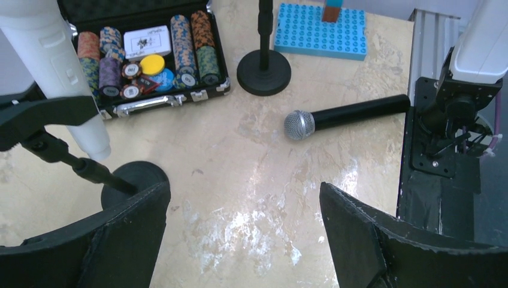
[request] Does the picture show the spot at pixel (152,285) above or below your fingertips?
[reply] In the picture, the spot at pixel (152,285) is below the fingertips.
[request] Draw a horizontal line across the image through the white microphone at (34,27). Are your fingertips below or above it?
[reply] In the image, the fingertips are below the white microphone at (34,27).
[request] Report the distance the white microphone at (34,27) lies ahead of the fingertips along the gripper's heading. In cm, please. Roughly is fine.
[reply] 9 cm ahead.
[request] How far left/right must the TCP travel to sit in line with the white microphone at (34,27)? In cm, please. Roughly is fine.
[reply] It comes to 14 cm to the left.
